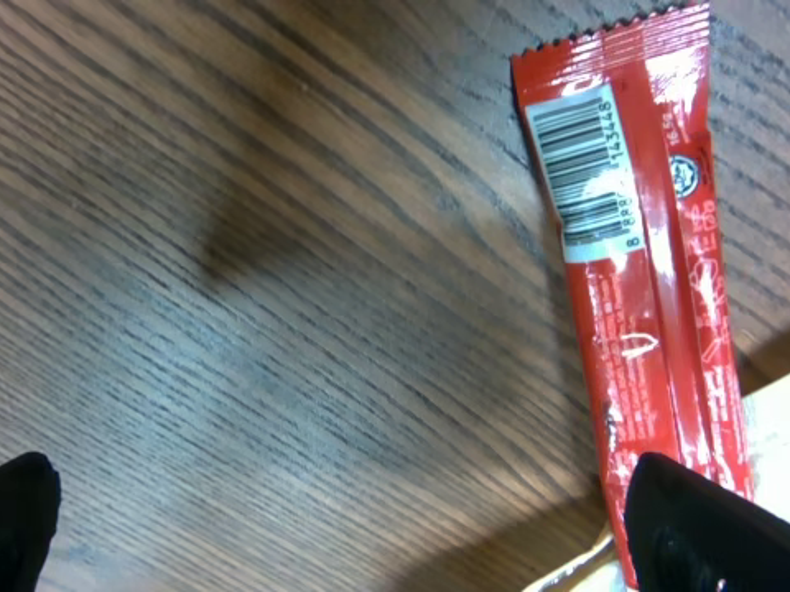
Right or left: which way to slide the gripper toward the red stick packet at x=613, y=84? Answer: right
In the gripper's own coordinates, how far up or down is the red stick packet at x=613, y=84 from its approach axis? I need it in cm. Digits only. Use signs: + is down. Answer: -6.4
